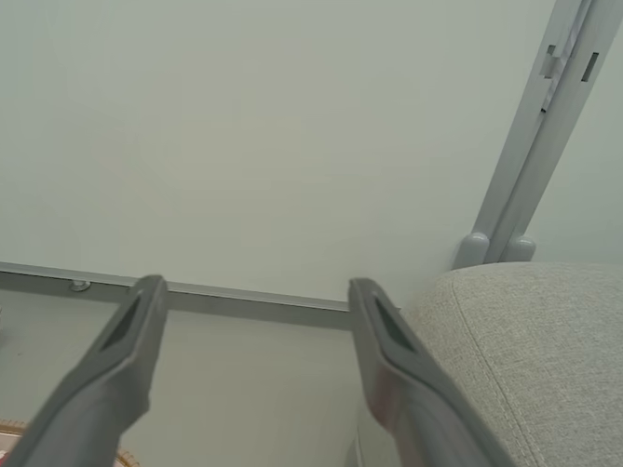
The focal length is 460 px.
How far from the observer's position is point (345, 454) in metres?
0.617

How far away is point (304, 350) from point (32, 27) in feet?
2.059

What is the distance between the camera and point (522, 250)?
2.408ft

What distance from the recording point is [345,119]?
0.636 meters

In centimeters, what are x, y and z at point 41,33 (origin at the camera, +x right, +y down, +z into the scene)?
(-35.2, -26.5, 55.7)

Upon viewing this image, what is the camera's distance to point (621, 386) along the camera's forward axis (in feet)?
1.005

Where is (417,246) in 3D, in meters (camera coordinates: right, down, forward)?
(0.160, 0.021, 0.734)

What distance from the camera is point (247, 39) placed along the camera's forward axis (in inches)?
22.81

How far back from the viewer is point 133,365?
79 mm

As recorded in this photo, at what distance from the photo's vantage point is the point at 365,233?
722mm

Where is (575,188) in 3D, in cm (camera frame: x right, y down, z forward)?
(36.6, -6.2, 69.8)

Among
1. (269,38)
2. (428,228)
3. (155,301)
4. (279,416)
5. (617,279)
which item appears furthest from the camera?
(428,228)

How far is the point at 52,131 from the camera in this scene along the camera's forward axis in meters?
0.622

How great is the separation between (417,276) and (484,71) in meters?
0.314

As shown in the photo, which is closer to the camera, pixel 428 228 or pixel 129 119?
pixel 129 119

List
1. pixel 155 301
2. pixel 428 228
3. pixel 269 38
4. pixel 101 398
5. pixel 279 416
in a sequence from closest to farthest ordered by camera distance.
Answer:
pixel 101 398
pixel 155 301
pixel 269 38
pixel 279 416
pixel 428 228

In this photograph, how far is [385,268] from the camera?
75.4cm

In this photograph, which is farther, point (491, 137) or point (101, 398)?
point (491, 137)

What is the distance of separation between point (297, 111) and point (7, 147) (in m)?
0.436

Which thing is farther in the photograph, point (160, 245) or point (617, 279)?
point (160, 245)

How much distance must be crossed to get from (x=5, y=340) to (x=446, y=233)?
73.0 centimetres

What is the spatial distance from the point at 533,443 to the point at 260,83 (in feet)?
1.629

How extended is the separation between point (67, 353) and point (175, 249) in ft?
0.800
